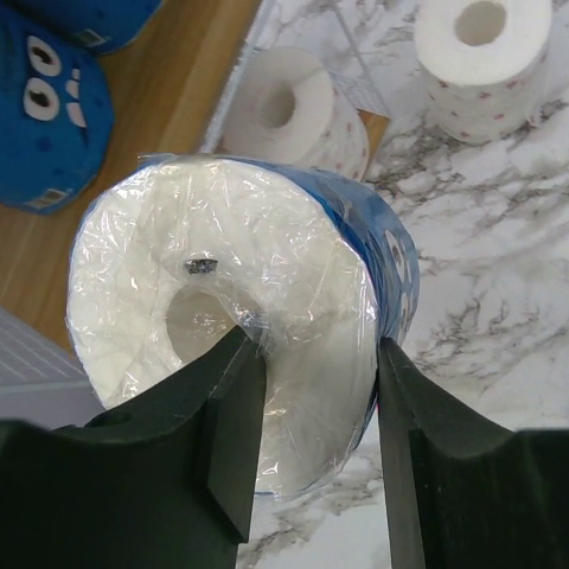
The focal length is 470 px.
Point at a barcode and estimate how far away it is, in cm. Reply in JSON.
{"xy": [52, 196], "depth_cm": 28.8}
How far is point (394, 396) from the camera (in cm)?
9.7
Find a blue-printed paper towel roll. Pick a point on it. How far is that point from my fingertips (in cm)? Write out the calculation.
Where the fingertips would meet: pixel (326, 348), depth ≈ 14.9 cm
Blue-printed paper towel roll: pixel (37, 97), depth ≈ 24.9 cm
Forward = object depth - fingertip depth = 24.9 - 14.9 = 10.0 cm
Right of the fingertips ≈ -16.2 cm
Down from the fingertips ≈ -12.3 cm
Straight-line distance = √(forward² + right² + down²) = √(10.0² + (-16.2)² + (-12.3)²) = 22.7 cm
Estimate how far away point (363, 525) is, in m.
0.474
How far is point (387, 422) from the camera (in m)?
0.109
